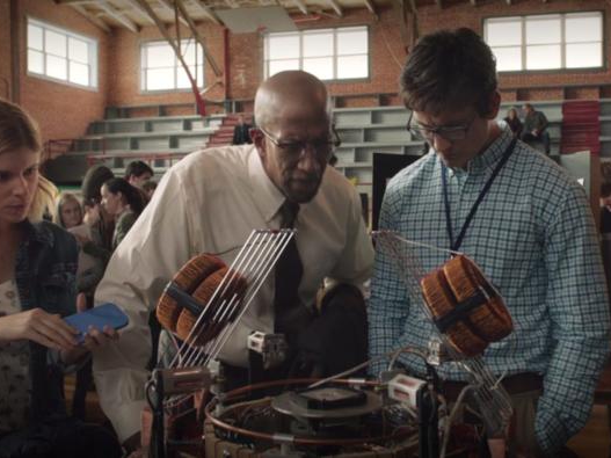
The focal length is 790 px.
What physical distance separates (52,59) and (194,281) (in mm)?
15641

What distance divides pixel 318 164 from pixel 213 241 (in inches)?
13.0

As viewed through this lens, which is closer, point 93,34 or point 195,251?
point 195,251

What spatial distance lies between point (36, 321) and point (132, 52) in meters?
16.3

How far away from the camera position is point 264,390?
1.20 metres

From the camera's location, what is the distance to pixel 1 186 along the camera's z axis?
165cm

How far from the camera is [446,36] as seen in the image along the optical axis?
145 centimetres

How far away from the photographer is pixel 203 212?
170 cm

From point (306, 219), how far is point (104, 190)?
323cm

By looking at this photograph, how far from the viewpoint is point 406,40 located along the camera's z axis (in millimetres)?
14798

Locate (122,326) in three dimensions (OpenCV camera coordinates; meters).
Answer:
(-0.29, 0.16, 1.29)

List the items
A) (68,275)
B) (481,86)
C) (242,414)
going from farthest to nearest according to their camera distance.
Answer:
(68,275)
(481,86)
(242,414)

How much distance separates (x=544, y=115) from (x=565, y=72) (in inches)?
81.3

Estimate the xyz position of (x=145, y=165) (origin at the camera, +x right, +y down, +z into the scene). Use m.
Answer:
(-1.24, -0.50, 6.28)

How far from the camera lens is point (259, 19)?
13.6 m

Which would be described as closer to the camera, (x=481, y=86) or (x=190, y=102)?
(x=481, y=86)

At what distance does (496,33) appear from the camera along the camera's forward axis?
47.2ft

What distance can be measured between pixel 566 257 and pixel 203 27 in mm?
15857

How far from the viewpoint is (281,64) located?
15871 mm

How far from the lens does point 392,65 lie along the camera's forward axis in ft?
49.2

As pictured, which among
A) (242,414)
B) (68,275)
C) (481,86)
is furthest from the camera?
(68,275)

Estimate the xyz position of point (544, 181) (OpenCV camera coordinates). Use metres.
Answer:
(0.46, -0.09, 1.47)

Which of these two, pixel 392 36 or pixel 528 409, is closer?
pixel 528 409
